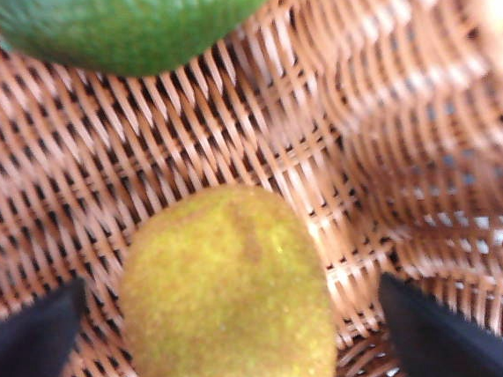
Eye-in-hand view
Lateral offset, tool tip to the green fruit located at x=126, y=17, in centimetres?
2.5 to the left
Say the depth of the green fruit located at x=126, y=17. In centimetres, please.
8.9
